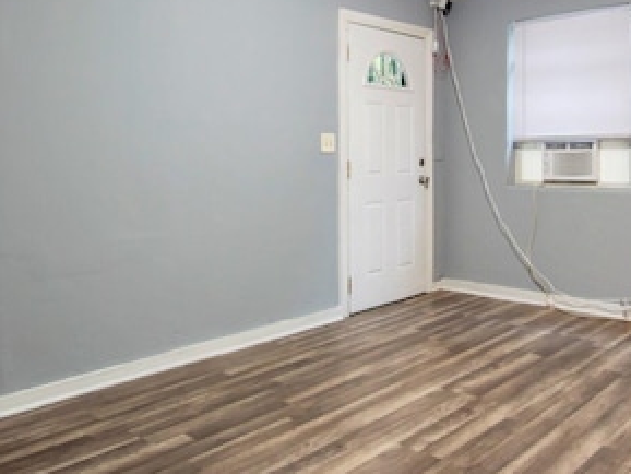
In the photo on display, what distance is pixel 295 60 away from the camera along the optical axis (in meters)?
4.01

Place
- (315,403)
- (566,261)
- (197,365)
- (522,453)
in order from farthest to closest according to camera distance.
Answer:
(566,261) → (197,365) → (315,403) → (522,453)

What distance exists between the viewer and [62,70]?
121 inches

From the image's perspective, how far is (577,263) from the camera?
444 cm

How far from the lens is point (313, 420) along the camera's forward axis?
2.87 m

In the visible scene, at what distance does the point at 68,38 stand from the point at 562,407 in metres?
3.04

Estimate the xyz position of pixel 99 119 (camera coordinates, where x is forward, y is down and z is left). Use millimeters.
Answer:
(3215, -638, 1123)

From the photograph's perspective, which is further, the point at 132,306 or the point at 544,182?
the point at 544,182

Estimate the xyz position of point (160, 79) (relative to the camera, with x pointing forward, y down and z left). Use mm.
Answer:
(3405, -908, 870)

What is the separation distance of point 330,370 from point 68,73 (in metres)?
2.11

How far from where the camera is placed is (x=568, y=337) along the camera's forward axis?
12.7 feet

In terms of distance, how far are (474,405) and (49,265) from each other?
2.20 metres

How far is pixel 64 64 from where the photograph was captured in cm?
307

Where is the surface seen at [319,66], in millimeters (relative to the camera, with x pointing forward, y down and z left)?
(4149, -1228, -40)

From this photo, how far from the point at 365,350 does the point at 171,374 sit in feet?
3.71

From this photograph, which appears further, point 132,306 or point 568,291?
point 568,291

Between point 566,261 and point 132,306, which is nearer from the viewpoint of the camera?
point 132,306

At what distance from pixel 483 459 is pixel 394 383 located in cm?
86

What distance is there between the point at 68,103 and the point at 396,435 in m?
2.26

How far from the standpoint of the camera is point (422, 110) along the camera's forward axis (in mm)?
4965

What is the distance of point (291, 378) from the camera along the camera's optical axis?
3386 millimetres

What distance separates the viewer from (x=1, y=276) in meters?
3.02

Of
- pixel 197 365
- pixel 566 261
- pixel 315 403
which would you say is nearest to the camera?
pixel 315 403
